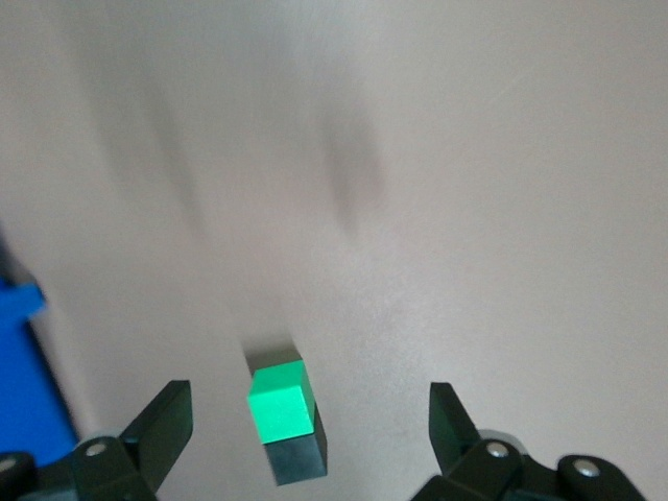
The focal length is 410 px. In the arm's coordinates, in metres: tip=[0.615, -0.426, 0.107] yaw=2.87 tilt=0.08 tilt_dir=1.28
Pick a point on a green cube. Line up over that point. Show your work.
Green cube: at (280, 402)
Where the gripper would land: (322, 317)
Gap right in the picture ~ -0.023 m
Gap up in the picture ~ -0.036 m
Picture right, in the arm's axes = (cos(yaw), sin(yaw)) = (cos(2.87), sin(2.87)) = (-0.963, 0.268)
Picture up, in the arm's axes = (-sin(yaw), cos(yaw)) = (-0.268, -0.963)
Move = gap right * picture right + gap up * picture up = -0.023 * (-0.963, 0.268) + (-0.036) * (-0.268, -0.963) = (0.032, 0.029) m
Target = tip + move = (0.615, -0.426) + (0.032, 0.029) = (0.647, -0.397) m
Length of the move = sqrt(0.032**2 + 0.029**2) = 0.043 m
Lined up to begin with (within 0.02 m)? 0.043 >= 0.02, so no
